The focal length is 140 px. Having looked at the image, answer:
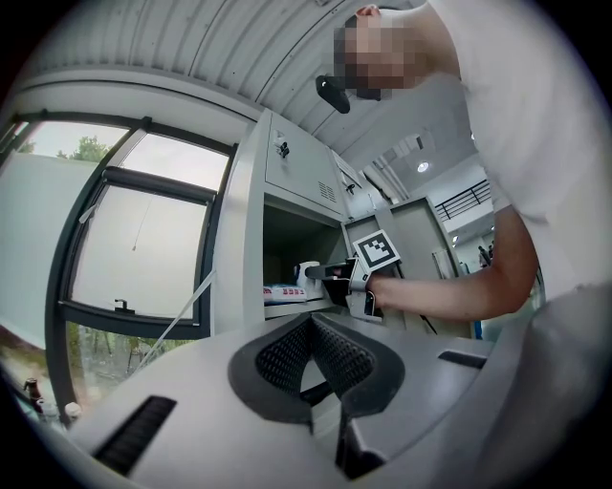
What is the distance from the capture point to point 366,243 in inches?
9.97

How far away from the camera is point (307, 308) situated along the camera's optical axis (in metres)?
0.292

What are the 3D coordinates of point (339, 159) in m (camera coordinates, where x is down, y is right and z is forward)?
(-0.424, 0.167, 0.654)

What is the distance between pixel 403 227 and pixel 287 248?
44.5 cm

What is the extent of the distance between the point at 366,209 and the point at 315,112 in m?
1.463

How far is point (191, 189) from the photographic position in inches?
30.97

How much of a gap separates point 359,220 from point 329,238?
12.1cm

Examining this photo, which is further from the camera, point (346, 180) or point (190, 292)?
point (190, 292)

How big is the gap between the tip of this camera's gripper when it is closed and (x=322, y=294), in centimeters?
24.3

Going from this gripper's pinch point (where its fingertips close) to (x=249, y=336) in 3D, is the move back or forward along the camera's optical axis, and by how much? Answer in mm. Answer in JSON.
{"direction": "back", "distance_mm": 39}

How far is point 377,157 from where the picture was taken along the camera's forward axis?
1.646m

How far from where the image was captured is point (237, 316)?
18.4 cm

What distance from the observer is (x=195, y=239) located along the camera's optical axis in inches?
29.64

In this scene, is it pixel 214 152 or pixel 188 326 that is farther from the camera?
pixel 214 152

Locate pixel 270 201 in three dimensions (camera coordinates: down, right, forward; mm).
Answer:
(-92, -77, 295)

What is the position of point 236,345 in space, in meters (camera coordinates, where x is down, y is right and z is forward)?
(0.053, -0.036, 0.062)

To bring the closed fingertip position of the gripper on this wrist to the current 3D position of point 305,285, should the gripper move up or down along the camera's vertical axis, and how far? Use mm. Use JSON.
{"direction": "down", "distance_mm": 46}

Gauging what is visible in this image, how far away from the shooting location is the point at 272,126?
1.290 ft

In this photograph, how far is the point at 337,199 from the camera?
1.515ft

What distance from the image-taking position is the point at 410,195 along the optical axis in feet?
18.266

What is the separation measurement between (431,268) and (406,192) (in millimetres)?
7276

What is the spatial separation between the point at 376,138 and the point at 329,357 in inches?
86.54

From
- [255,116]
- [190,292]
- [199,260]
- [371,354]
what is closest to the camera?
[371,354]

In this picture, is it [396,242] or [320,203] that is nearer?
[396,242]

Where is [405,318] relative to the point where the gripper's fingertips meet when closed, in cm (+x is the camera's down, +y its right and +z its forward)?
(11.3, 21.4, 15.5)

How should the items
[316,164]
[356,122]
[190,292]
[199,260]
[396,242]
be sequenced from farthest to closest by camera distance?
[356,122] → [199,260] → [190,292] → [316,164] → [396,242]

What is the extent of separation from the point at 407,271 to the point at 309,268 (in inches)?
9.11
